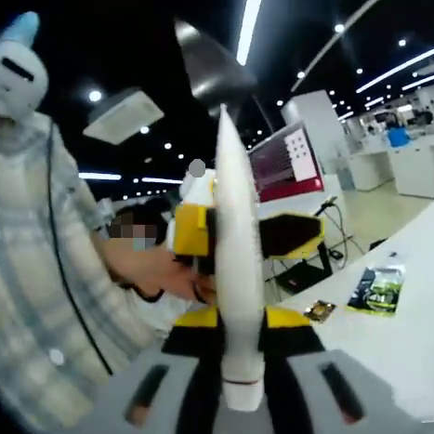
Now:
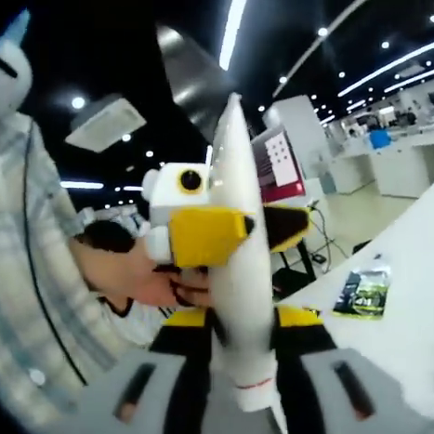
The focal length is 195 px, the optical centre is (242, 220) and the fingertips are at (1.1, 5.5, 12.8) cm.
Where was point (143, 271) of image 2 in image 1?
[165, 261]
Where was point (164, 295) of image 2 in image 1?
[185, 287]
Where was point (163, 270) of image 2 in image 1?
[182, 262]
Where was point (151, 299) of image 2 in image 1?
[175, 289]
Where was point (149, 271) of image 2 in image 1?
[170, 262]
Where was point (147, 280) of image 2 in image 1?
[169, 269]
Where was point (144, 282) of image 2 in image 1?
[167, 271]
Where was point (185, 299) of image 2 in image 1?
[201, 295]
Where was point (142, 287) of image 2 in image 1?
[166, 276]
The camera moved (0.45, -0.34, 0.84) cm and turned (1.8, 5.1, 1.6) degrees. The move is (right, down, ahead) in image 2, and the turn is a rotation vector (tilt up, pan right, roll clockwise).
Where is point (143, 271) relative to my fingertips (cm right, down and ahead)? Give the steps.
Same point in image 1: (165, 261)
Lens distortion: too large to triangulate
Depth ≈ 18.4 cm
Right of the camera ≈ -10.6 cm
Down from the camera ≈ 5.5 cm
Offset = (right, down, depth) - fingertips = (-10.6, 5.5, 18.4) - (1.1, 5.5, 12.8) = (-11.7, 0.0, 5.6) cm
Would closing now pinch that exact spot? no
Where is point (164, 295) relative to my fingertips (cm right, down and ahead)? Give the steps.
Same point in image 1: (185, 287)
Lens distortion: too large to triangulate
Depth ≈ 19.3 cm
Right of the camera ≈ -8.6 cm
Down from the camera ≈ 8.3 cm
Offset = (right, down, depth) - fingertips = (-8.6, 8.3, 19.3) - (1.1, 5.5, 12.8) = (-9.7, 2.8, 6.5) cm
Would closing now pinch that exact spot? no
